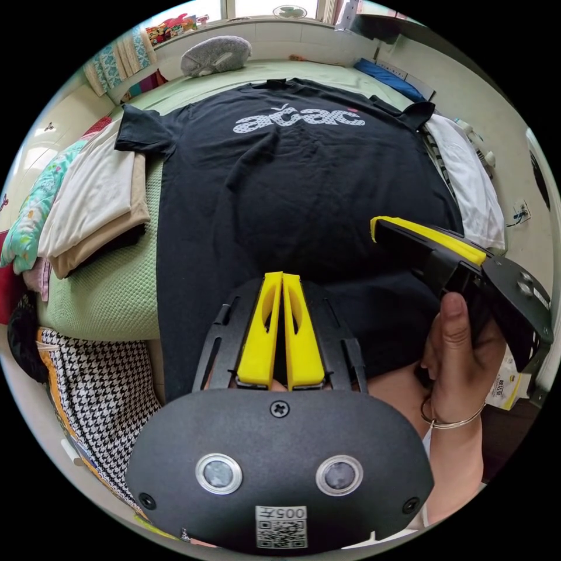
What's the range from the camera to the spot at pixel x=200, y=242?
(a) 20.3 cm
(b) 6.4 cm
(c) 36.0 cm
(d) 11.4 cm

(a) 20.3 cm

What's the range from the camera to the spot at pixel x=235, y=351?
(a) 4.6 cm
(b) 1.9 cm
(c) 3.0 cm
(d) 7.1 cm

(d) 7.1 cm

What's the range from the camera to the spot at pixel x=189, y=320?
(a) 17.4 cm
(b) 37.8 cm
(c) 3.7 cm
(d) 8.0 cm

(a) 17.4 cm

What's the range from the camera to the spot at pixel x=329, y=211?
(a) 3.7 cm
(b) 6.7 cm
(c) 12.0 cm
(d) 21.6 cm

(d) 21.6 cm

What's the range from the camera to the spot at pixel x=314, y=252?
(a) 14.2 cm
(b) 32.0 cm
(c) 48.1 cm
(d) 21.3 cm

(d) 21.3 cm

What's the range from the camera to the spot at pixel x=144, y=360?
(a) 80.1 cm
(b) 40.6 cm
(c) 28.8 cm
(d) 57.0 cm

(d) 57.0 cm

